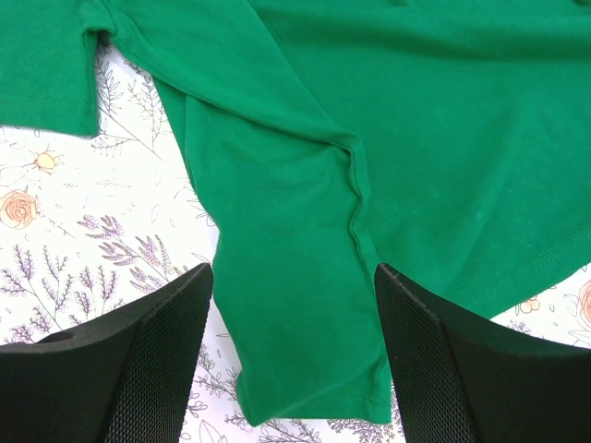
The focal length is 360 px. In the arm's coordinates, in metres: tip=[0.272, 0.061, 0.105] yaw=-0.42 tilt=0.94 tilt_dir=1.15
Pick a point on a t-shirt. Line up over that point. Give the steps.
T-shirt: pixel (355, 134)
Going straight down, the gripper lands at: (292, 264)
Error right in the picture ≈ 0.041 m
Error up in the picture ≈ 0.086 m
Picture right, in the arm's axes = (cos(yaw), sin(yaw)) = (cos(-0.42), sin(-0.42)) = (0.913, -0.408)
Picture up, in the arm's axes = (-sin(yaw), cos(yaw)) = (0.408, 0.913)
Move = error right * picture right + error up * picture up = 0.041 * (0.913, -0.408) + 0.086 * (0.408, 0.913) = (0.073, 0.062) m
New position = tip + move = (0.272, 0.061) + (0.073, 0.062) = (0.345, 0.123) m
Distance to move = sqrt(0.073^2 + 0.062^2) = 0.096 m
Already lined up (within 0.02 m)? 0.096 >= 0.02, so no
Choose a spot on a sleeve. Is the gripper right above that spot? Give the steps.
Sleeve: pixel (48, 37)
Going straight down, the gripper lands at: (292, 264)
Error right in the picture ≈ -0.166 m
Error up in the picture ≈ 0.151 m
Picture right, in the arm's axes = (cos(yaw), sin(yaw)) = (cos(-0.42), sin(-0.42)) = (0.913, -0.408)
Picture up, in the arm's axes = (-sin(yaw), cos(yaw)) = (0.408, 0.913)
Move = error right * picture right + error up * picture up = -0.166 * (0.913, -0.408) + 0.151 * (0.408, 0.913) = (-0.090, 0.206) m
New position = tip + move = (0.272, 0.061) + (-0.090, 0.206) = (0.182, 0.267) m
Distance to move = sqrt((-0.090)^2 + 0.206^2) = 0.225 m
Lined up (within 0.02 m)? 0.225 >= 0.02, so no
